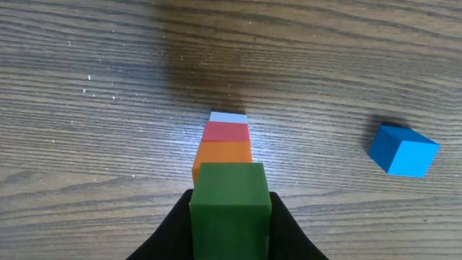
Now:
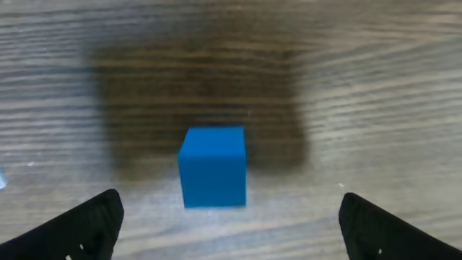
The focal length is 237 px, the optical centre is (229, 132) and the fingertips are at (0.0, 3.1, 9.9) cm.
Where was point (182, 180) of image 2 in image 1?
[397, 156]
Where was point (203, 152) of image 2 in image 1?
[415, 141]
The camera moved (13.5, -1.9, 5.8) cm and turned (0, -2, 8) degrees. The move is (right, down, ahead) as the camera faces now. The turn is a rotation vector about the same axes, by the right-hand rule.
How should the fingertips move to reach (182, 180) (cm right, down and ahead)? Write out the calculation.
In image 1: (397, 156)
Lens distortion: small
Without the rotation = (397, 156) rotated by (0, 2, -8) degrees = (412, 132)
Shift in x = 412 - 182 = 230 px
Pixels from centre = 412 - 229 = 183 px
Depth = (focal length * move right - pixels from centre * move ahead) / shift = (237 * 13.5 - 183 * 5.8) / 230 = (3199.5 - 1061.4) / 230 = 2138.1 / 230 = 9.3 cm
Right of the camera = (x - centre x) * depth / focal length = (182 - 229) * 9.3 / 237 = -1.8 cm
Down from the camera = (y - centre y) * depth / focal length = (180 - 132) * 9.3 / 237 = 1.9 cm
Offset = (right, down, depth) - fingertips = (-1.8, 1.9, 9.3) - (0.0, 3.1, 9.9) = (-1.8, -1.2, -0.6) cm
Between the fingers? maybe
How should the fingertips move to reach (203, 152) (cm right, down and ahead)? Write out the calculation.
In image 1: (415, 141)
Lens distortion: small
Without the rotation = (415, 141) rotated by (0, 2, -8) degrees = (428, 114)
Shift in x = 428 - 203 = 225 px
Pixels from centre = 428 - 229 = 199 px
Depth = (focal length * move right - pixels from centre * move ahead) / shift = (237 * 13.5 - 199 * 5.8) / 225 = (3199.5 - 1154.2) / 225 = 2045.3 / 225 = 9.1 cm
Right of the camera = (x - centre x) * depth / focal length = (203 - 229) * 9.1 / 237 = -1.0 cm
Down from the camera = (y - centre y) * depth / focal length = (152 - 132) * 9.1 / 237 = 0.8 cm
Offset = (right, down, depth) - fingertips = (-1.0, 0.8, 9.1) - (0.0, 3.1, 9.9) = (-1.0, -2.3, -0.8) cm
Between the fingers? no
